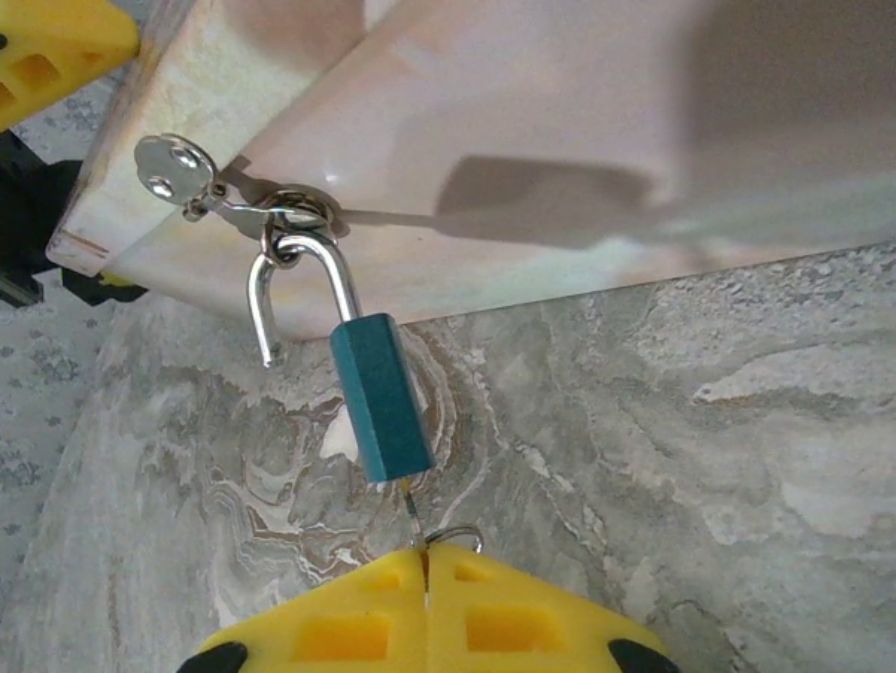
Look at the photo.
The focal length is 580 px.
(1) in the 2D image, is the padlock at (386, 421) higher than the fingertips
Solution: Yes.
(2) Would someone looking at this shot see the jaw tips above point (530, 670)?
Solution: Yes.
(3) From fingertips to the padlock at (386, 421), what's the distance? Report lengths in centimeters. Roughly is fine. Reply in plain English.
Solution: Distance from the claw tips to the padlock at (386, 421) is estimated at 3 centimeters.
